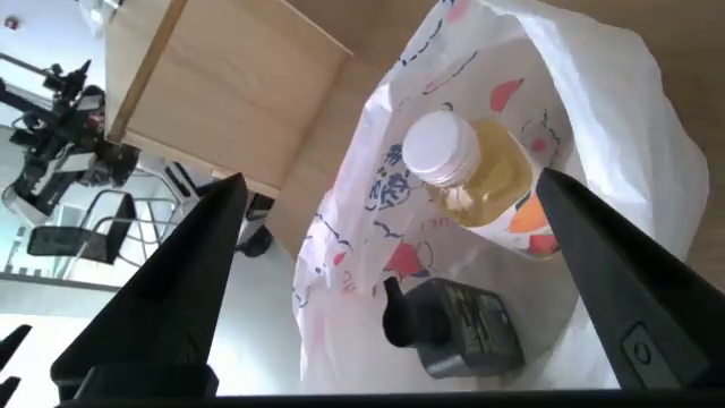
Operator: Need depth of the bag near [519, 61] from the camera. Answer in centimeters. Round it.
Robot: Approx. 25 centimeters.
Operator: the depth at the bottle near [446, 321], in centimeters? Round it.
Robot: Approx. 25 centimeters.
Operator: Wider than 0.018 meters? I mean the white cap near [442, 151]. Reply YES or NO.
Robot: YES.
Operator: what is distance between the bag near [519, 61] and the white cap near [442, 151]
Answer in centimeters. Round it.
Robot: Approx. 11 centimeters.
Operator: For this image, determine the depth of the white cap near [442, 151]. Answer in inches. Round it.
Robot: Approx. 8 inches.
